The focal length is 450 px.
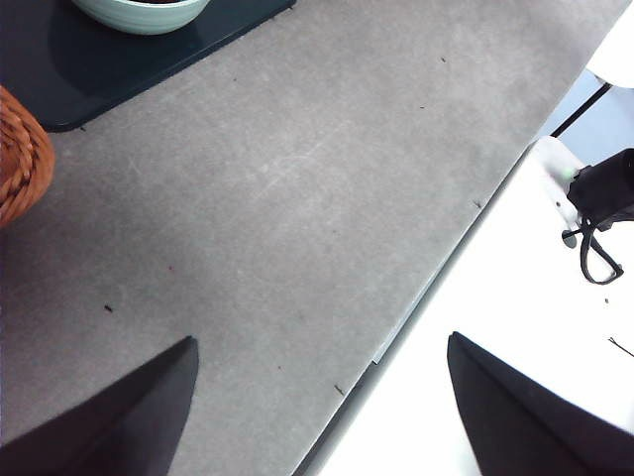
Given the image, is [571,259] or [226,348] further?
[571,259]

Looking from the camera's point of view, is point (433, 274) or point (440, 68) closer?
point (433, 274)

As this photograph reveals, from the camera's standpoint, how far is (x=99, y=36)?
32.0cm

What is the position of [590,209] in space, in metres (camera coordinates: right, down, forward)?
(0.269, -0.029, 0.457)

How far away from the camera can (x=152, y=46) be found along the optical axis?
0.334m

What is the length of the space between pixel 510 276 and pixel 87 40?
1.268ft

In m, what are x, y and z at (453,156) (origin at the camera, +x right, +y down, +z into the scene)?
(0.122, -0.078, 0.427)

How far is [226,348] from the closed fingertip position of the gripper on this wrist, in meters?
0.185

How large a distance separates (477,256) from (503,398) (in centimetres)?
32.7

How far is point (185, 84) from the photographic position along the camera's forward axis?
1.113ft

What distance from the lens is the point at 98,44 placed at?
1.044 ft

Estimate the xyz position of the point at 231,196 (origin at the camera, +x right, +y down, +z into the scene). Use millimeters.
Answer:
(-68, -30, 326)

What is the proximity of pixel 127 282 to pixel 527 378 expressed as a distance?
24.9 centimetres

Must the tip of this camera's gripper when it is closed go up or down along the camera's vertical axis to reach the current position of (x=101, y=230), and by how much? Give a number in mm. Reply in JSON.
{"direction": "up", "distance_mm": 35}

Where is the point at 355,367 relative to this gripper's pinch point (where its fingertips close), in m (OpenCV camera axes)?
(0.021, 0.063, 0.199)

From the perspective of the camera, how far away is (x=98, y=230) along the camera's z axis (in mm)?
283

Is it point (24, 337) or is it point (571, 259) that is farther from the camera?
point (571, 259)

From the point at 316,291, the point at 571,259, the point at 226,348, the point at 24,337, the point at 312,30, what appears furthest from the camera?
the point at 571,259

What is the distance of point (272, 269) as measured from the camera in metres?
0.322

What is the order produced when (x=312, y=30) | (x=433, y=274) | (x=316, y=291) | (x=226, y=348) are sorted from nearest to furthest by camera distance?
(x=226, y=348), (x=316, y=291), (x=433, y=274), (x=312, y=30)

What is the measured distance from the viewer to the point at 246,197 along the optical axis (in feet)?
1.083

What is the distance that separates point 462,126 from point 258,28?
21.2 centimetres

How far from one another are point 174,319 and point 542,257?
1.103 ft

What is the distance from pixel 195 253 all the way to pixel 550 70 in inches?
18.46

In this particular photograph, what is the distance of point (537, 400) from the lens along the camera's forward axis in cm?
8.5

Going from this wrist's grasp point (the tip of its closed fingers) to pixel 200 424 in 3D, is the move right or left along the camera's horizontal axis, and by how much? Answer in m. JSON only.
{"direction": "left", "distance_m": 0.076}

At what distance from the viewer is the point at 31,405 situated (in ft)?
0.796
